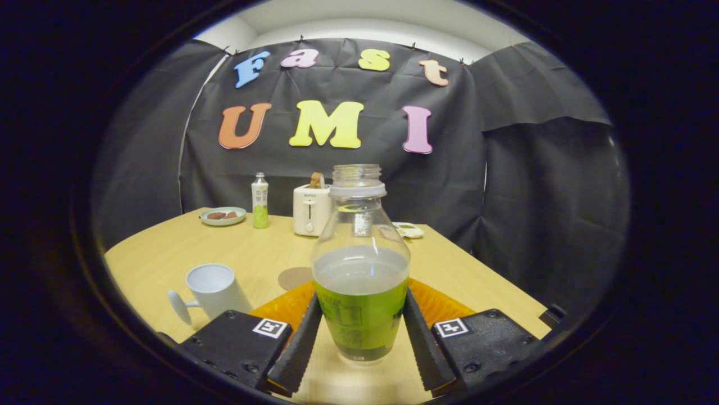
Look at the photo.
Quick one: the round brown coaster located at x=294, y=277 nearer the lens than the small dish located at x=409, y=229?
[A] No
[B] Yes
B
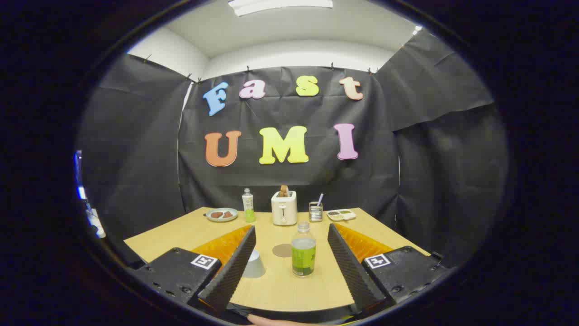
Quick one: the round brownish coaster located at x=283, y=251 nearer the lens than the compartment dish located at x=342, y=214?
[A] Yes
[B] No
A
